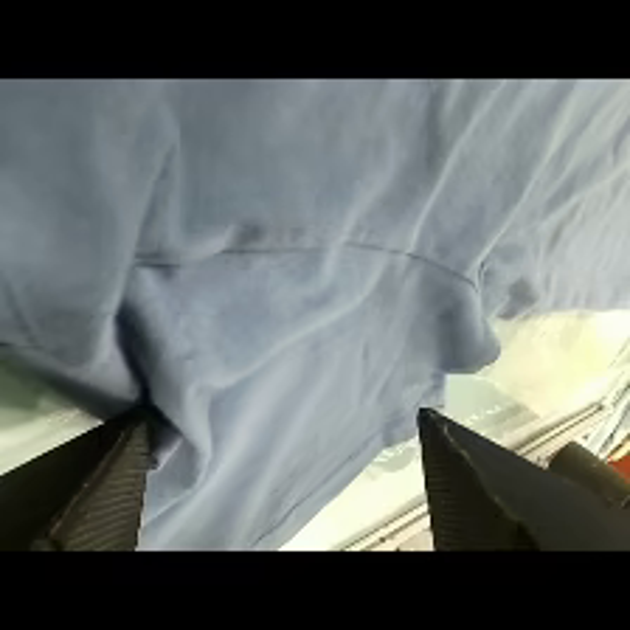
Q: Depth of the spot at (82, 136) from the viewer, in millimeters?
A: 128 millimeters.
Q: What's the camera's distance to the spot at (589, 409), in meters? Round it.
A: 0.70 meters.
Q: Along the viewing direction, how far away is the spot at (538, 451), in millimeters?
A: 635 millimeters.
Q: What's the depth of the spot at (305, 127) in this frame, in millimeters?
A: 170 millimeters.
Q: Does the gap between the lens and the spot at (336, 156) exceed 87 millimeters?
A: Yes.
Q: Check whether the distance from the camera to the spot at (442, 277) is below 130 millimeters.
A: No.
